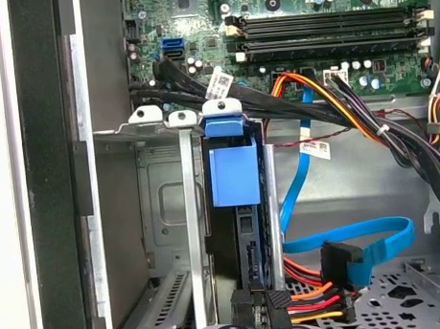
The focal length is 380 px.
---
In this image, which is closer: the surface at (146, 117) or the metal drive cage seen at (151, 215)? the surface at (146, 117)
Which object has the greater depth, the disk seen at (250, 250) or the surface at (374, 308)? the surface at (374, 308)
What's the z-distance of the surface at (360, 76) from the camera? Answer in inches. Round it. about 12 inches
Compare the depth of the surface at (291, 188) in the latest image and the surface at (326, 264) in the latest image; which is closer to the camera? the surface at (326, 264) in the latest image
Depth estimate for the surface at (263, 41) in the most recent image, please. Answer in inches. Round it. about 12 inches
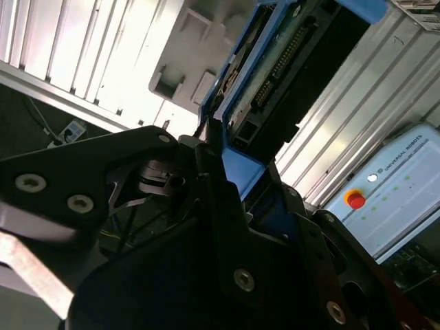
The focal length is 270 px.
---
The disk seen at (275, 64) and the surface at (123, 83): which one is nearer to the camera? the disk seen at (275, 64)
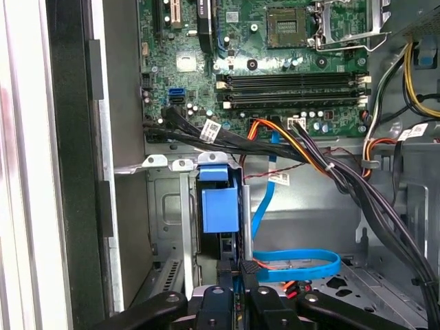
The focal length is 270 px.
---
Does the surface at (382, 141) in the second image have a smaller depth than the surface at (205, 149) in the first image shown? nope
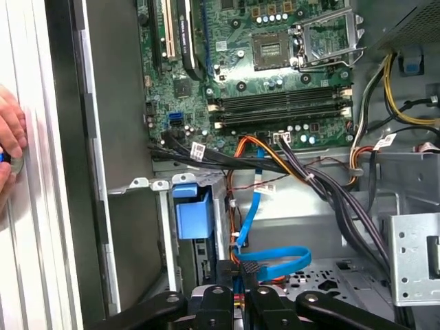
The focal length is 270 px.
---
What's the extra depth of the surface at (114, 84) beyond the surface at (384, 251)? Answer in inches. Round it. about 2 inches
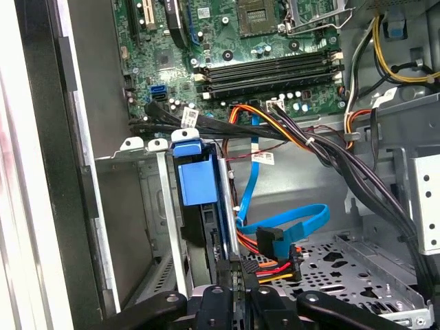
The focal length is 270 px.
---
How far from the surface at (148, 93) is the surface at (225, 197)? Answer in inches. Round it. about 7 inches
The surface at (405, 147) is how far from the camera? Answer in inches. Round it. about 9 inches
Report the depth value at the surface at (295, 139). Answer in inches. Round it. about 10 inches
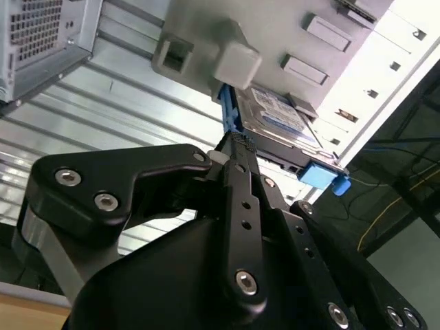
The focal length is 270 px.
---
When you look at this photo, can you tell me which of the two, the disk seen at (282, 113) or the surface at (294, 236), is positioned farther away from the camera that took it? the disk seen at (282, 113)
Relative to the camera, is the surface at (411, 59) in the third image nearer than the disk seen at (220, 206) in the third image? nope
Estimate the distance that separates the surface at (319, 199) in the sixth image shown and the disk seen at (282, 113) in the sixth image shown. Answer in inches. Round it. about 55 inches
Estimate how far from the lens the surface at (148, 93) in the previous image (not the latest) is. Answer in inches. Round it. about 12 inches
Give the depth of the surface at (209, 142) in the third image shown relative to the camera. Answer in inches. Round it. about 9 inches
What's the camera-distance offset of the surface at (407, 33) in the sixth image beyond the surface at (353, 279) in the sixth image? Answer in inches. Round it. about 9 inches
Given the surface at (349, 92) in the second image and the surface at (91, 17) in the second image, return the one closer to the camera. the surface at (91, 17) in the second image
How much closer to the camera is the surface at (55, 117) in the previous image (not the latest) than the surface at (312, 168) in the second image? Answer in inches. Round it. 15 inches
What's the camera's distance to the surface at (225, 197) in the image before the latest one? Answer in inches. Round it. about 7 inches
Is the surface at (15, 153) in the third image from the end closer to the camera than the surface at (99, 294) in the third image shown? nope
